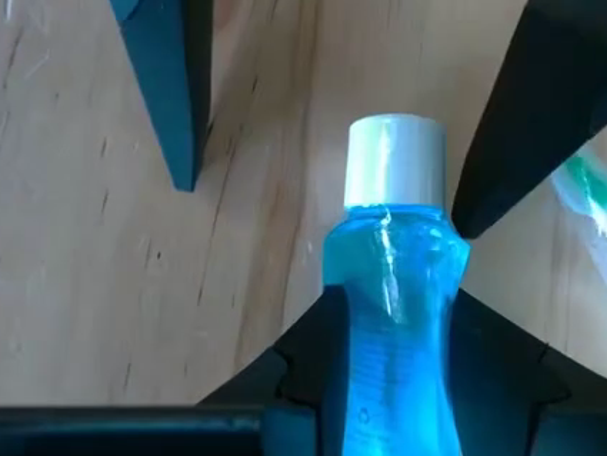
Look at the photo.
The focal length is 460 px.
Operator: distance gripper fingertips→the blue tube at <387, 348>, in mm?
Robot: 19
